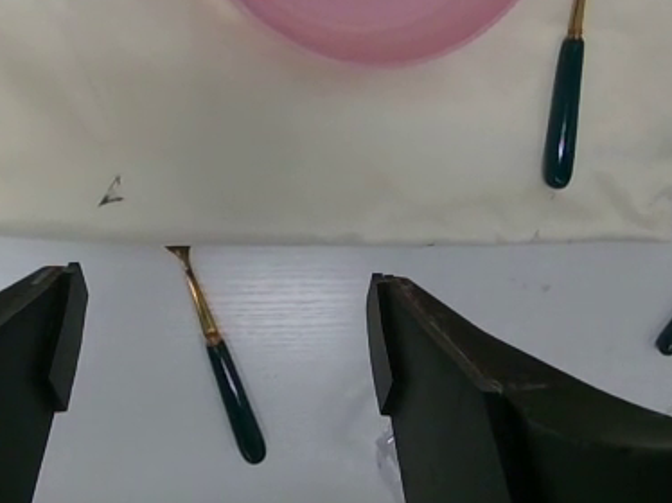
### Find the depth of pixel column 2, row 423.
Somewhere near 11 cm.

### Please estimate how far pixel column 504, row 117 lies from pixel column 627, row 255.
Approximately 14 cm.

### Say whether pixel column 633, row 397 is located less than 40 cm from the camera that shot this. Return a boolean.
False

